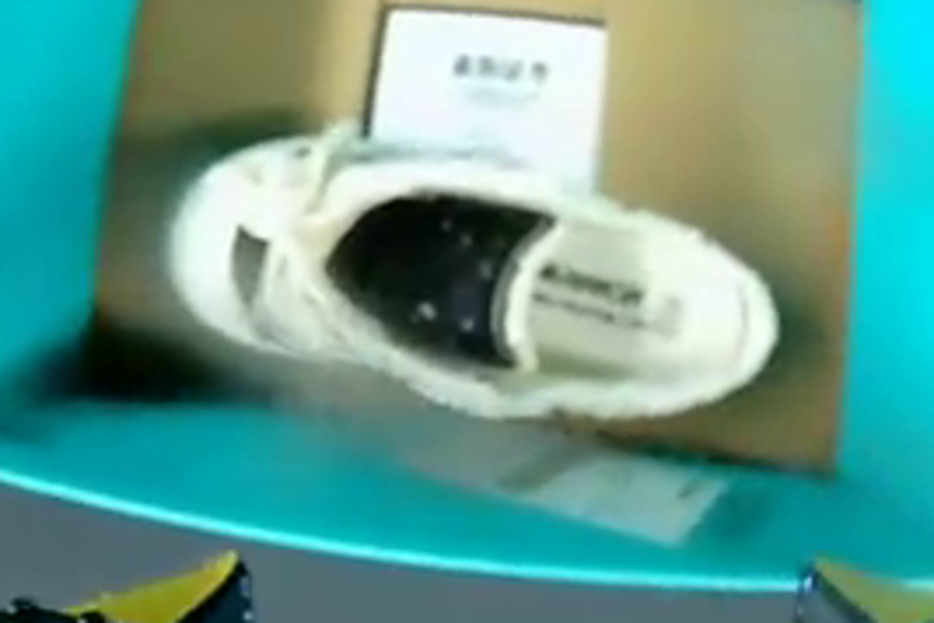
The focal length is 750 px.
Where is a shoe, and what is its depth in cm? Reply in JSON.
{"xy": [508, 292], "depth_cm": 28.3}
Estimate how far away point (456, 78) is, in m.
0.346
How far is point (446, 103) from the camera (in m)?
0.346
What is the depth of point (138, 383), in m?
0.337
